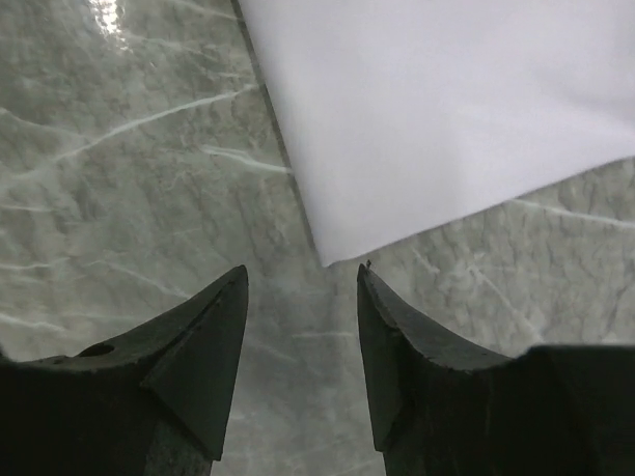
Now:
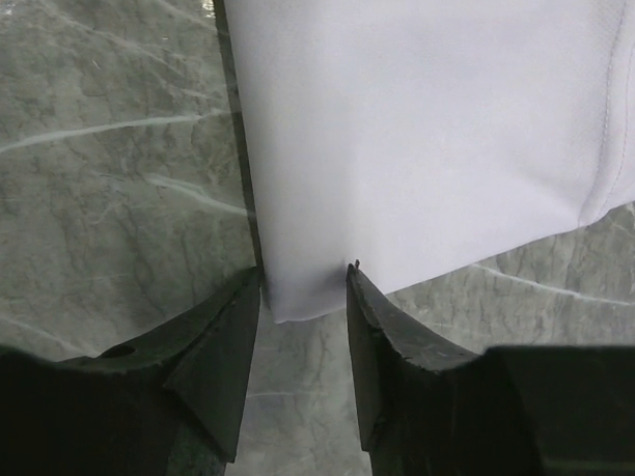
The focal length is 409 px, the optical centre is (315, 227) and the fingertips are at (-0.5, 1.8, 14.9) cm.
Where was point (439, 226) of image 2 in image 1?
[474, 165]
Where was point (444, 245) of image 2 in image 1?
[484, 184]
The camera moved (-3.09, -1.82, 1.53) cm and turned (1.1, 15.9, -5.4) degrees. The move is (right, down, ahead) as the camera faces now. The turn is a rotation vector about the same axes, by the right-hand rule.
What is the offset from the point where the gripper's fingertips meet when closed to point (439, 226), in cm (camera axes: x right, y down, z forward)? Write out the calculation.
Same point in image 1: (474, 165)
Lens distortion: small
With the camera's turn undone = (474, 165) rotated by (-1.1, -15.9, 5.4) degrees = (357, 186)
Shift in x = 357 − 439 = -82 px
Pixels from centre = 357 − 315 = 42 px
Depth = (focal length × move right − pixels from centre × move ahead) ÷ shift = (409 × (-3.09) − 42 × 1.53) ÷ (-82) = (-1263.81 − 64.26) ÷ (-82) = -1328.07 ÷ (-82) = 16.2 cm
Right of the camera = (x − centre x) × depth ÷ focal length = (439 − 315) × 16.2 ÷ 409 = 4.9 cm
Down from the camera = (y − centre y) × depth ÷ focal length = (226 − 227) × 16.2 ÷ 409 = 0.0 cm
From the fingertips = (right, down, depth) − fingertips = (4.9, 0.0, 16.2) − (-0.5, 1.8, 14.9) = (5.4, -1.8, 1.3) cm
Would closing now pinch that exact spot? no
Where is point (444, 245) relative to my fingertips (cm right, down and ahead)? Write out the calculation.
Same point in image 1: (484, 184)
Lens distortion: small
With the camera's turn undone = (484, 184) rotated by (-1.1, -15.9, 5.4) degrees = (365, 205)
Shift in x = 365 − 444 = -79 px
Pixels from centre = 365 − 315 = 50 px
Depth = (focal length × move right − pixels from centre × move ahead) ÷ shift = (409 × (-3.09) − 50 × 1.53) ÷ (-79) = (-1263.81 − 76.5) ÷ (-79) = -1340.31 ÷ (-79) = 17.0 cm
Right of the camera = (x − centre x) × depth ÷ focal length = (444 − 315) × 17.0 ÷ 409 = 5.4 cm
Down from the camera = (y − centre y) × depth ÷ focal length = (245 − 227) × 17.0 ÷ 409 = 0.7 cm
From the fingertips = (right, down, depth) − fingertips = (5.4, 0.7, 17.0) − (-0.5, 1.8, 14.9) = (5.9, -1.1, 2.1) cm
Would closing now pinch that exact spot? no
